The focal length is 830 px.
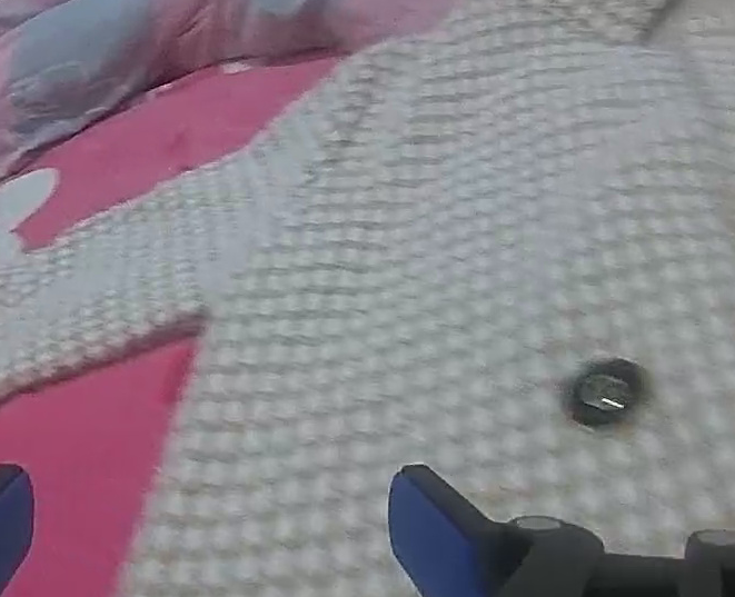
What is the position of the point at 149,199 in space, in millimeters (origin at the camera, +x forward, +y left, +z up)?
(508, 136, 63)

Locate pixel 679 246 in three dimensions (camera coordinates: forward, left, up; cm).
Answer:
(28.5, -11.4, 1.8)

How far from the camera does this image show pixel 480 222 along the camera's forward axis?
35.9 centimetres

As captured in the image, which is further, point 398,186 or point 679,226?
point 398,186

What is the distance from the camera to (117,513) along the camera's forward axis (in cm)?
30.3

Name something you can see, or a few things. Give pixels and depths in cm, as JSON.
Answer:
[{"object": "beige-and-white checked jacket", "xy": [638, 205], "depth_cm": 31.2}]

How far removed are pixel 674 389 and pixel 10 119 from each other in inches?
24.43

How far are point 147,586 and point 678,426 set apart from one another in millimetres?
175

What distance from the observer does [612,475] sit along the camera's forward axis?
0.750ft

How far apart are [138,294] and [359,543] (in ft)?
0.74

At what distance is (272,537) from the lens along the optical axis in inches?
10.26

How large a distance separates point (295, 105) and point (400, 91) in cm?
8.1

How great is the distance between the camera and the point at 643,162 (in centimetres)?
32.8

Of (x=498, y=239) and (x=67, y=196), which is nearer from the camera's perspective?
(x=498, y=239)

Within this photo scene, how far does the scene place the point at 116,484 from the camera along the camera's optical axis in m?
0.32

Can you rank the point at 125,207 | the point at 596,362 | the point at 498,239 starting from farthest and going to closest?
the point at 125,207, the point at 498,239, the point at 596,362

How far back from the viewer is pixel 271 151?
0.49 metres

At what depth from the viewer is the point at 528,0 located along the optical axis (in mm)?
443
